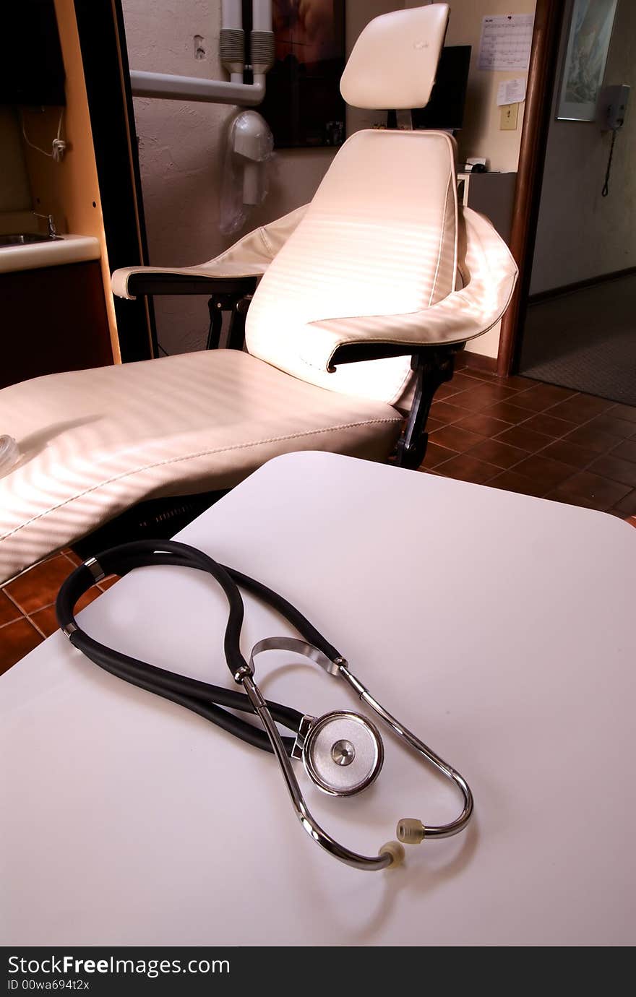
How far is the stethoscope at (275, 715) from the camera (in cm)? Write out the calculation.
Endpoints: (99, 553), (450, 836)
Real span ≈ 30.4 cm
Span in the image = √((450 − 99)² + (836 − 553)²) = 451 px
Focal length ≈ 670 px
Depth = focal length × real span ÷ span in the image = 670 × 30.4 ÷ 451 = 45.2 cm
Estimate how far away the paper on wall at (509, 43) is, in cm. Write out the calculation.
Endpoints: (505, 14), (505, 72)
Real span ≈ 24.9 cm
Span in the image = 72 − 14 = 58 px
Depth = focal length × real span ÷ span in the image = 670 × 24.9 ÷ 58 = 287.6 cm
